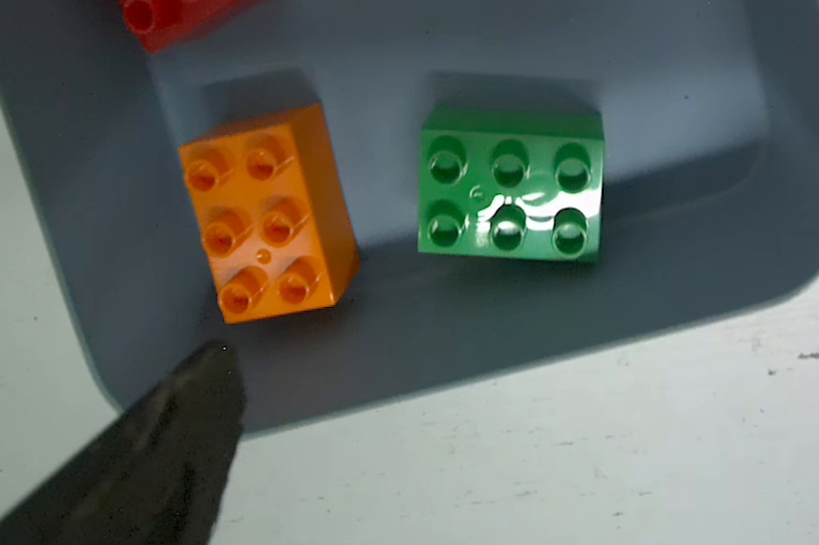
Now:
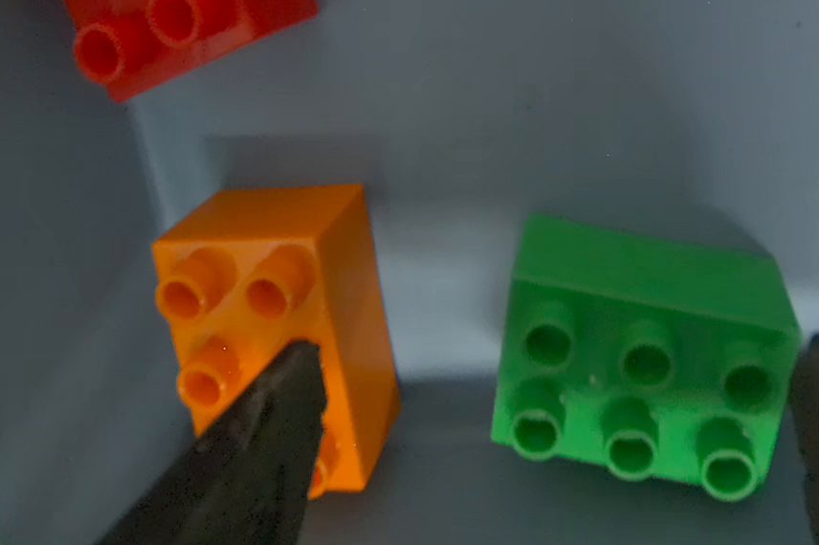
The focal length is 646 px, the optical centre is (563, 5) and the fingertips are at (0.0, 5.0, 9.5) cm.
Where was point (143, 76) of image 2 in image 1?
[171, 30]
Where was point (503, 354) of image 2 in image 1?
[420, 192]
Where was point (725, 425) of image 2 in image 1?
[564, 208]
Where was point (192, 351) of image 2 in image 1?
[210, 216]
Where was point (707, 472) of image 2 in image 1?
[556, 242]
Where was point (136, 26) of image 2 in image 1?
out of view
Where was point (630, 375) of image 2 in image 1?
[499, 182]
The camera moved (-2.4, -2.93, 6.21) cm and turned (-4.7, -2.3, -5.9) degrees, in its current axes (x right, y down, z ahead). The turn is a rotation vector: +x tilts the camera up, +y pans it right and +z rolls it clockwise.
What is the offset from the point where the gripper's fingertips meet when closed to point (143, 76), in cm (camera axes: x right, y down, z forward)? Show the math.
Same point in image 1: (171, 30)
Lens distortion: small
Without the rotation = (171, 30) rotated by (4.7, 2.3, 5.9) degrees = (207, -61)
Parallax in y = -61 - 76 = -137 px
Pixels from centre = -61 - 5 = -66 px
Depth = (focal length * move down - pixels from centre * move ahead) / parallax = (646 * (-2.93) - (-66) * 6.21) / (-137) = (-1892.78 - (-409.86)) / (-137) = -1482.92 / (-137) = 10.8 cm
Right of the camera = (x - centre x) * depth / focal length = (143 - 563) * 10.8 / 646 = -7.0 cm
Down from the camera = (y - centre y) * depth / focal length = (76 - 5) * 10.8 / 646 = 1.2 cm
From the fingertips = (right, down, depth) - fingertips = (-7.0, 1.2, 10.8) - (0.0, 5.0, 9.5) = (-7.0, -3.8, 1.3) cm
Is that point where the fingertips would close? no
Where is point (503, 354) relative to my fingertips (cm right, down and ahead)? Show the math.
Same point in image 1: (420, 192)
Lens distortion: small
Without the rotation = (420, 192) rotated by (4.7, 2.3, 5.9) degrees = (434, 121)
Parallax in y = 121 - 354 = -233 px
Pixels from centre = 121 - 5 = 116 px
Depth = (focal length * move down - pixels from centre * move ahead) / parallax = (646 * (-2.93) - 116 * 6.21) / (-233) = (-1892.78 - 720.36) / (-233) = -2613.14 / (-233) = 11.2 cm
Right of the camera ≈ -1.0 cm
Down from the camera ≈ 5.7 cm
From the fingertips = (right, down, depth) - fingertips = (-1.0, 5.7, 11.2) - (0.0, 5.0, 9.5) = (-1.0, 0.7, 1.7) cm
Is that point where the fingertips would close? maybe
